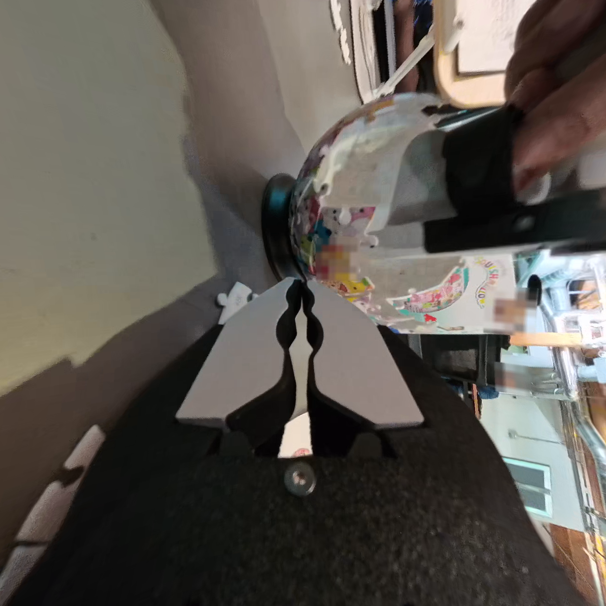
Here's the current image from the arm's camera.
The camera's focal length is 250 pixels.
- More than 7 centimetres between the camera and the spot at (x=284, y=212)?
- Yep
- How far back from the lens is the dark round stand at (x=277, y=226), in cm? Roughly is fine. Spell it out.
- Sixteen centimetres
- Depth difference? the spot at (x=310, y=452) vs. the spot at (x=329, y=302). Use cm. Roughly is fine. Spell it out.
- Nine centimetres
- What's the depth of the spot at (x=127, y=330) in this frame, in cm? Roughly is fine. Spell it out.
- Nine centimetres
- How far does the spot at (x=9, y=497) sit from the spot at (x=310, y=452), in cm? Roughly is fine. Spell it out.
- Eighteen centimetres
